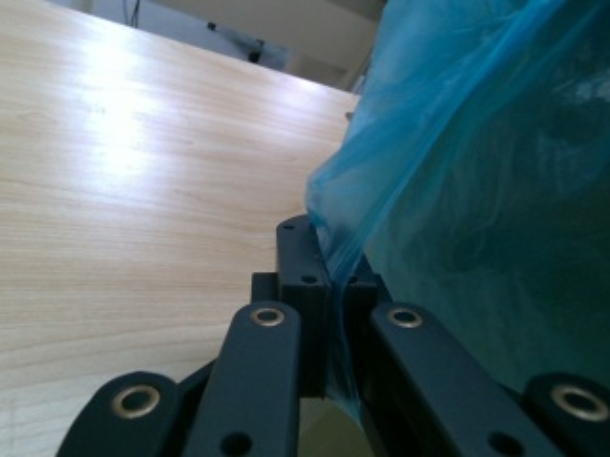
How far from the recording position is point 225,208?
27.2 centimetres

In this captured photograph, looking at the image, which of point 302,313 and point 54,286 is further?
point 54,286

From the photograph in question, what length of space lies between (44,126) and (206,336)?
0.551 feet

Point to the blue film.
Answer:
(366, 204)

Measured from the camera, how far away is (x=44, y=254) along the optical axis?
0.183 metres

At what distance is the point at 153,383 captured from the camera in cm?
5.7

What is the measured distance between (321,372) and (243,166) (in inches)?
9.93

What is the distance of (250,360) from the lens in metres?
0.061

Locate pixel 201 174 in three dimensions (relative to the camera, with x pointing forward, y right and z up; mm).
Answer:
(285, -73, 38)

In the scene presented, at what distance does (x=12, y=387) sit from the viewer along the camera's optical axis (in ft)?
0.461

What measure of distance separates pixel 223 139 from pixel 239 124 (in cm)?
3.6

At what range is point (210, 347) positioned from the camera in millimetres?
193

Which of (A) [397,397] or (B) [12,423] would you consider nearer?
(A) [397,397]

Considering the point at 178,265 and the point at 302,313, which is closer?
the point at 302,313

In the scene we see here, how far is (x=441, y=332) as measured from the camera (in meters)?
0.070

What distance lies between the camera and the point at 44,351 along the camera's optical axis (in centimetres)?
15.4

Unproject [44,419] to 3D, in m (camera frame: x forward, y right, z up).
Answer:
(0.139, -0.092, -0.068)

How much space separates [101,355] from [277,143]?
250mm
